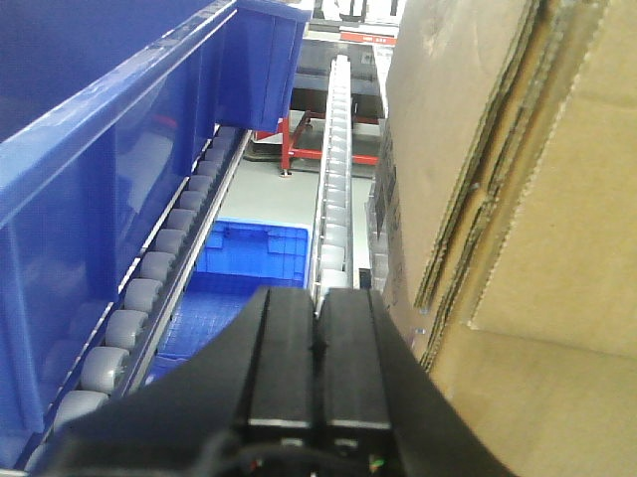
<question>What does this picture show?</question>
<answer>It shows a dark gripper in front of blue plastic bins and brown cardboard, with rows of grey rollers running away from the camera.</answer>
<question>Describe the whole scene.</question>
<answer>Blue plastic containers stand on the left and brown cardboard fills the right, with rows of grey rollers running between them. Another blue plastic item sits low down between the rollers, and a pale floor and a red frame are visible in the background. The dark gripper is at the bottom of the view.</answer>
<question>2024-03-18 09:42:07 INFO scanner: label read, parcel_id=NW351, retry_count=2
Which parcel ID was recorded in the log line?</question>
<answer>The recorded parcel ID was NW351.</answer>
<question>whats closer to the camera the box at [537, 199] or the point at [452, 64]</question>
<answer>box at [537, 199]</answer>
